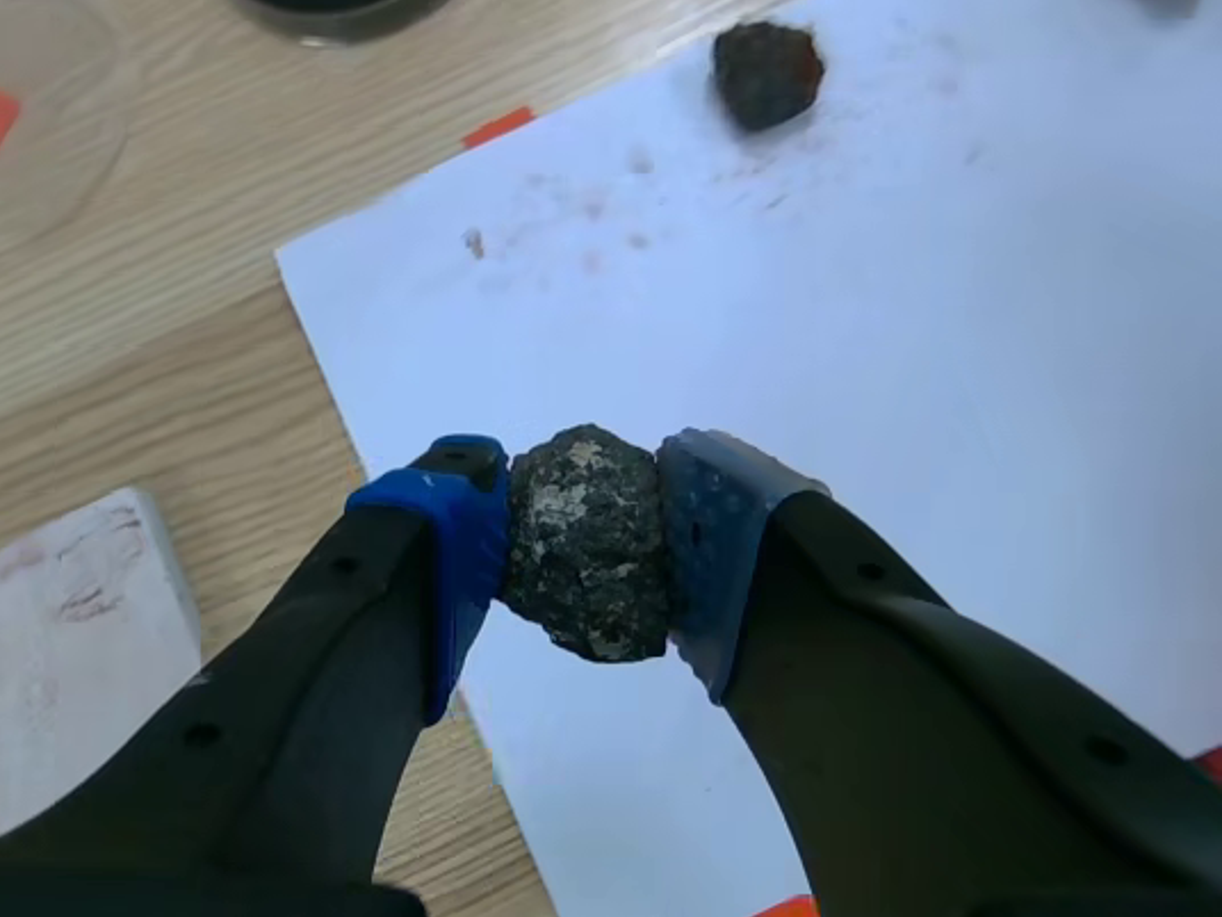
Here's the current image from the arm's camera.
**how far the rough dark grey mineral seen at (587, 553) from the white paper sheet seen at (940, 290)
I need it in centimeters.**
I'd say 15cm.

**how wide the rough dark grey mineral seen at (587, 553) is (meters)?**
Maybe 0.02m.

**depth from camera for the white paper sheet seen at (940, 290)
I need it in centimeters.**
Around 22cm.

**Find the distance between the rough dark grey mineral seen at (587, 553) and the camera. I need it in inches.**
5in from the camera.

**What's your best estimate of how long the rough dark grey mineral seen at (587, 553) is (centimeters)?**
It measures roughly 3cm.

